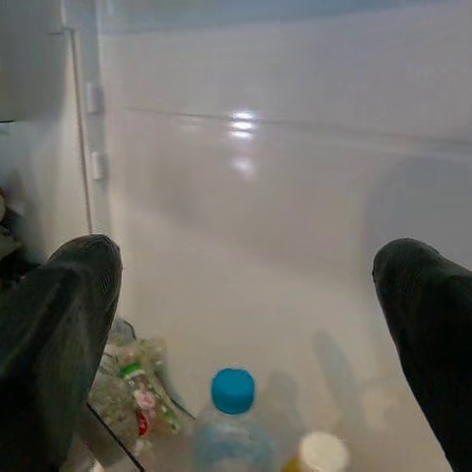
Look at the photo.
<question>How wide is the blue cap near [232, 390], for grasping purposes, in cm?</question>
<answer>Something like 3.0 centimeters.</answer>
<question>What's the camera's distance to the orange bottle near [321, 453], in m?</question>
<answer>It's roughly 0.238 meters from the lens.</answer>
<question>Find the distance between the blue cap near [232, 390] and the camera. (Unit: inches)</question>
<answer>About 10.3 inches from the camera.</answer>
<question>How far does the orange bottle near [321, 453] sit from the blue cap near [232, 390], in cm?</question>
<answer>They're about 6.4 centimeters apart.</answer>
